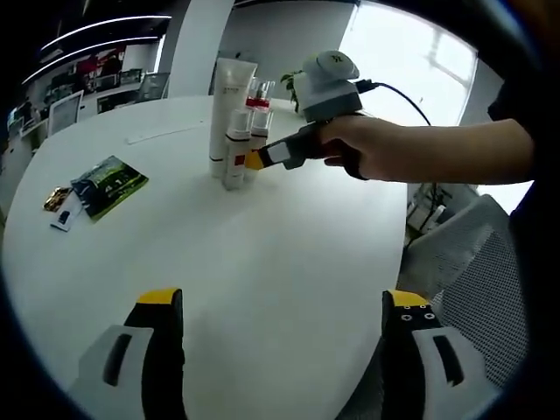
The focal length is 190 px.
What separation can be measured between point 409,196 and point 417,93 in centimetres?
132.5

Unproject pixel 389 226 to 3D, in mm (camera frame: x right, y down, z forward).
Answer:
(205, 32, 315)

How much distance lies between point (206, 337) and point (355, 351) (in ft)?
0.46

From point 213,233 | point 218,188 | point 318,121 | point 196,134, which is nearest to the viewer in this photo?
point 318,121

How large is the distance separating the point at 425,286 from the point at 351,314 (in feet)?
0.49

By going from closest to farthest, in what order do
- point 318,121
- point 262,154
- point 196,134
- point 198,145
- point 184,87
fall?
point 318,121, point 262,154, point 198,145, point 196,134, point 184,87

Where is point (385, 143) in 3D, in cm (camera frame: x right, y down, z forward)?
(8.8, -5.7, 13.6)

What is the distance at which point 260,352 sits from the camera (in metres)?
0.12

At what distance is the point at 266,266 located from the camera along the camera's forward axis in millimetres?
189

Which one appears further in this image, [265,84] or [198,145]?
[198,145]

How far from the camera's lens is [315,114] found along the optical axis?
0.17 metres

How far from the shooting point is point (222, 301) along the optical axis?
14.6 cm

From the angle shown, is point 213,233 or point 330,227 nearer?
point 213,233

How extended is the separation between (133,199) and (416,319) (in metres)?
0.31

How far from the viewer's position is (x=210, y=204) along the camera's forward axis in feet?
0.77

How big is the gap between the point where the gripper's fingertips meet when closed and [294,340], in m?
0.07

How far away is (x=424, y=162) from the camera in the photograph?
0.12 metres

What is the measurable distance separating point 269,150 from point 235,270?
5.48 inches

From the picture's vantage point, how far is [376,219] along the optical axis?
0.32m

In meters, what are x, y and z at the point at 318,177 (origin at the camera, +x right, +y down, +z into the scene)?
(0.072, -0.068, 0.379)

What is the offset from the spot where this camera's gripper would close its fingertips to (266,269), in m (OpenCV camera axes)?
(-0.015, 0.012, 0.061)

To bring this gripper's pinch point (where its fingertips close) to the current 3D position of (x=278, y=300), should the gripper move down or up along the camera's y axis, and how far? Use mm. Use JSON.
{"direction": "down", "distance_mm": 36}

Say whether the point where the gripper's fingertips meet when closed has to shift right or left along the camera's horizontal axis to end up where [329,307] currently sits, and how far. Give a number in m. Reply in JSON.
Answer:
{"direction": "right", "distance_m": 0.050}

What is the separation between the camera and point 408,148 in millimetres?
126

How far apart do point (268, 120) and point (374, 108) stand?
2326mm

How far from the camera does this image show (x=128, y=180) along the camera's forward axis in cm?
21.5
